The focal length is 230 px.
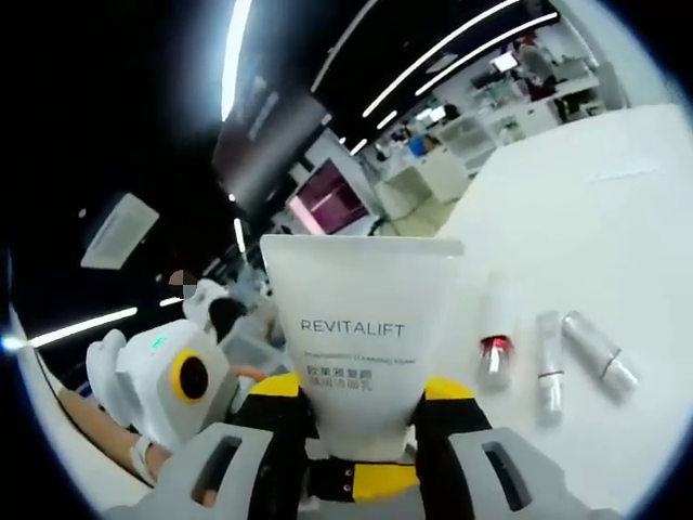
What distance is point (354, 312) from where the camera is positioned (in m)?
0.07

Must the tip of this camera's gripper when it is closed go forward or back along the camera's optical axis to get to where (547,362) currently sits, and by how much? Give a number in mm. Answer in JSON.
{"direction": "forward", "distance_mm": 30}

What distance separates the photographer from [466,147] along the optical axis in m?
1.61

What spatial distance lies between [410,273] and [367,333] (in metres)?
0.02

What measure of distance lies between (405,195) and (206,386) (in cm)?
364.5

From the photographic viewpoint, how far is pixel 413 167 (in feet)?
9.35

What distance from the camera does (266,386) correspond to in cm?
8.5

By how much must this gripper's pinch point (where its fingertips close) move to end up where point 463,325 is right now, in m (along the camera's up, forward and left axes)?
(-0.028, 0.193, -0.146)

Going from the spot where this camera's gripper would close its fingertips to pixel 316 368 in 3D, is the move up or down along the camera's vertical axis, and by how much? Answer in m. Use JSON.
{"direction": "up", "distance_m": 0.022}

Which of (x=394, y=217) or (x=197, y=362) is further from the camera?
(x=394, y=217)

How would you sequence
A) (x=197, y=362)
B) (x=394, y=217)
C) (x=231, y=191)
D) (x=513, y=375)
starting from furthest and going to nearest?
(x=394, y=217) > (x=231, y=191) > (x=513, y=375) > (x=197, y=362)

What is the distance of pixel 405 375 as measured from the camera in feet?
0.23

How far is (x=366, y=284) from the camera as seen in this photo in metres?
0.06

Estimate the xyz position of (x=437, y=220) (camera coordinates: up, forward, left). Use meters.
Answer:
(0.622, 2.646, -0.939)

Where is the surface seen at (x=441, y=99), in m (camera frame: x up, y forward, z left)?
(3.341, 3.322, -1.553)

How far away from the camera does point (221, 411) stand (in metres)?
0.10

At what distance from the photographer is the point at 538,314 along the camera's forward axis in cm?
23.0

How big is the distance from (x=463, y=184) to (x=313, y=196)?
2.25m

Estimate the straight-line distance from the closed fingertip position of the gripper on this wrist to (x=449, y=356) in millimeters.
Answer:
212

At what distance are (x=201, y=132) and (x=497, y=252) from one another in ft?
9.79

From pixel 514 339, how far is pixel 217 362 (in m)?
0.31

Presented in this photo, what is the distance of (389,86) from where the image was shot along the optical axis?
340.7cm

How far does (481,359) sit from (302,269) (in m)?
0.28

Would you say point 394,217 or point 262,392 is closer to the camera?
point 262,392

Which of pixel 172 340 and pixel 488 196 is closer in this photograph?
pixel 172 340

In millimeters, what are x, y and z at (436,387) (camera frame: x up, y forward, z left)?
(-50, 87, -33)

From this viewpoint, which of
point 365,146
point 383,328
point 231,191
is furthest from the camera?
point 365,146
